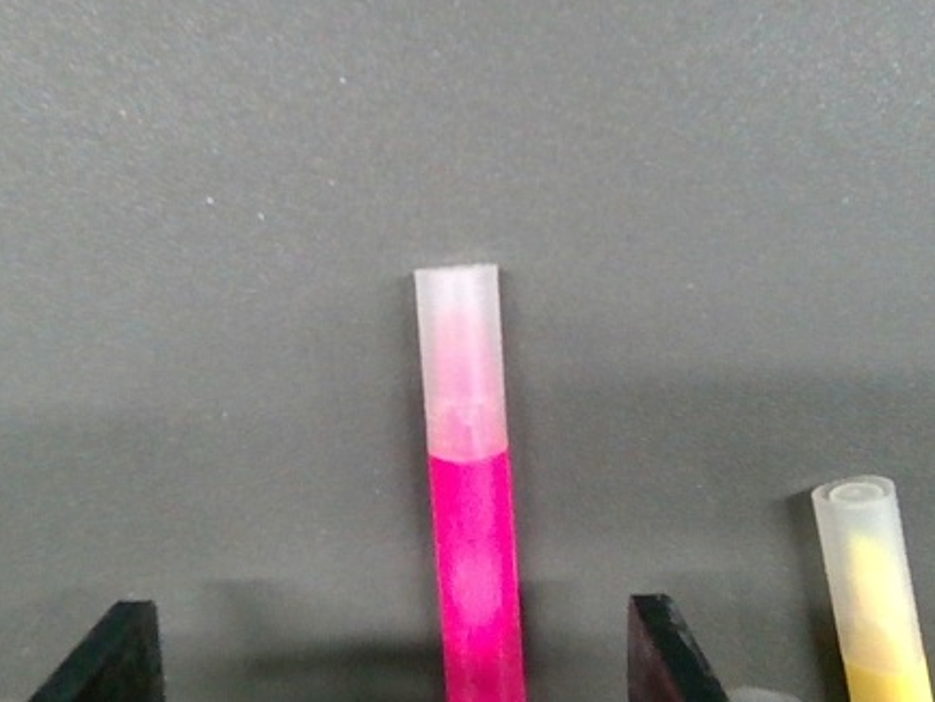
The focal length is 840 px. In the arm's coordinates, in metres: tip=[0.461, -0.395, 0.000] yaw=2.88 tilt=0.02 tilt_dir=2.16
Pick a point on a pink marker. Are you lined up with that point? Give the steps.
Pink marker: pixel (475, 568)
Where the gripper would land: (399, 643)
Error right in the image ≈ 0.015 m
Error up in the image ≈ 0.020 m
Image right, in the arm's axes = (cos(yaw), sin(yaw)) = (cos(2.88), sin(2.88)) = (-0.966, 0.259)
Image up, in the arm's axes = (-sin(yaw), cos(yaw)) = (-0.259, -0.966)
Move = error right * image right + error up * image up = 0.015 * (-0.966, 0.259) + 0.020 * (-0.259, -0.966) = (-0.020, -0.015) m
Goal = tip + move = (0.461, -0.395) + (-0.020, -0.015) = (0.441, -0.410) m
Length of the move = sqrt((-0.020)^2 + (-0.015)^2) = 0.025 m
Lined up (within 0.02 m)? 0.025 >= 0.02, so no
